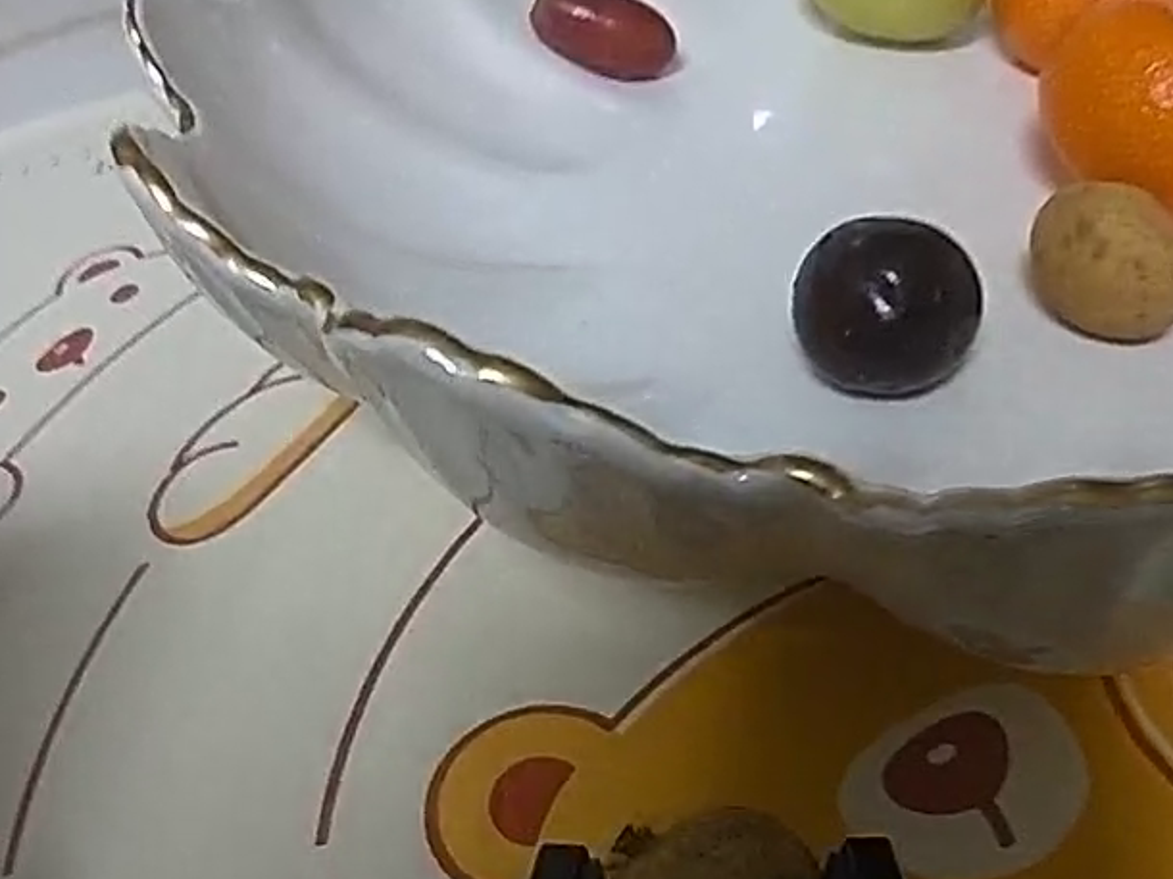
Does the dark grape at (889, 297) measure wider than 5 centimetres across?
No
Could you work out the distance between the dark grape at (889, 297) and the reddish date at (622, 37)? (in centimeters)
11.8
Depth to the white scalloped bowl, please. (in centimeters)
21.0
